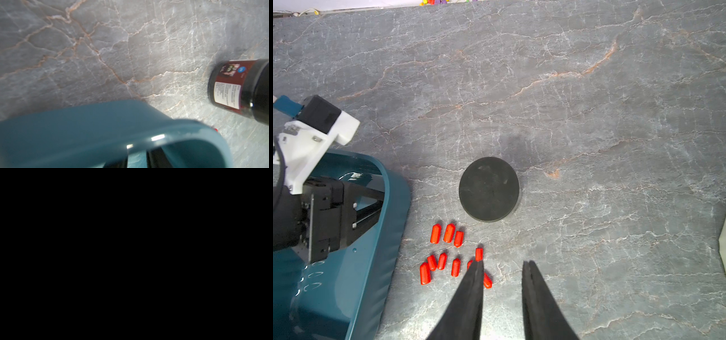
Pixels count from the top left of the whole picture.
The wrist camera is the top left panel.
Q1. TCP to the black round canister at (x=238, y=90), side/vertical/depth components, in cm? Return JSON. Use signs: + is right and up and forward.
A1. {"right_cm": 11.6, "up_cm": 3.3, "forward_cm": 2.9}

